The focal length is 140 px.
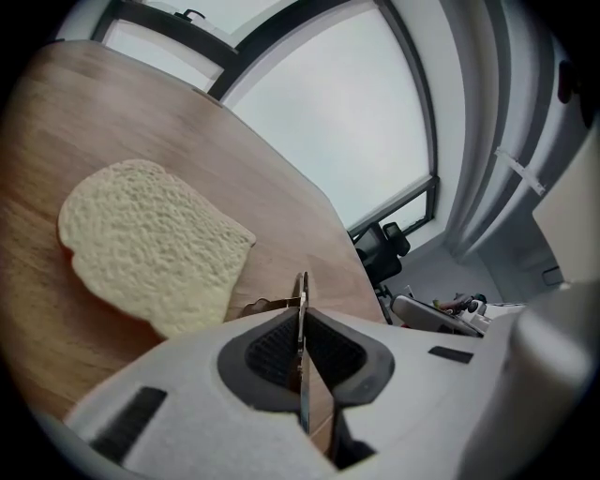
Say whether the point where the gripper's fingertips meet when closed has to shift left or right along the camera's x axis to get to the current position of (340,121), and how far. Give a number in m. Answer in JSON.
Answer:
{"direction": "right", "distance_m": 0.242}

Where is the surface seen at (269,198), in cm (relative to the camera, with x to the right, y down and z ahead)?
(-5.3, -7.0, 23.6)

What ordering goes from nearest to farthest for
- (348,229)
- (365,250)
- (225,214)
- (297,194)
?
(225,214)
(297,194)
(365,250)
(348,229)

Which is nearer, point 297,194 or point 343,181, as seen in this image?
point 297,194

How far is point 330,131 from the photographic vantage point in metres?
0.762

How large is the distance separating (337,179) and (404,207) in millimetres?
1028

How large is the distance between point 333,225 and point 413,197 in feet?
4.626

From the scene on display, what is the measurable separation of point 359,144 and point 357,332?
1.138 meters

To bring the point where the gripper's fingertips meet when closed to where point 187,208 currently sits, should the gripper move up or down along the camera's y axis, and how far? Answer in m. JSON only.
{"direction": "up", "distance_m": 0.076}

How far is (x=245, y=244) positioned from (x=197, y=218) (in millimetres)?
44

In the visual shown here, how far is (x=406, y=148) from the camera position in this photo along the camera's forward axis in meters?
0.896

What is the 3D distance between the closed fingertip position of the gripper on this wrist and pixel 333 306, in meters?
0.122

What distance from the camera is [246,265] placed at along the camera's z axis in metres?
0.130

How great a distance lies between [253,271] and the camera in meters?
0.133

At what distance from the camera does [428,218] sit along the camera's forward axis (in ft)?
5.562

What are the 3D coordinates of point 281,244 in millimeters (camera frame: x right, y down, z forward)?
(-26, 8, 194)

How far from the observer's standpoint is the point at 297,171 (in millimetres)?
541

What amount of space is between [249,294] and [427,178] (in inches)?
72.99

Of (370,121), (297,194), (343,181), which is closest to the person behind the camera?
(297,194)

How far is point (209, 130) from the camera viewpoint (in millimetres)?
198

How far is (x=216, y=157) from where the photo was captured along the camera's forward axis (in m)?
0.177

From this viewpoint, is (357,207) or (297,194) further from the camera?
(357,207)

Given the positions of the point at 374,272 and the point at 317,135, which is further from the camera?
the point at 374,272

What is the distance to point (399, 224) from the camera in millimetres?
1758

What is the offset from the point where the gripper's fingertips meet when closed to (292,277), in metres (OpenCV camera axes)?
(-0.018, -0.004, 0.063)

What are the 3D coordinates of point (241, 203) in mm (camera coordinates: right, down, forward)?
(-76, -45, 172)

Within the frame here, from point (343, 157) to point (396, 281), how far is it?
2.700m
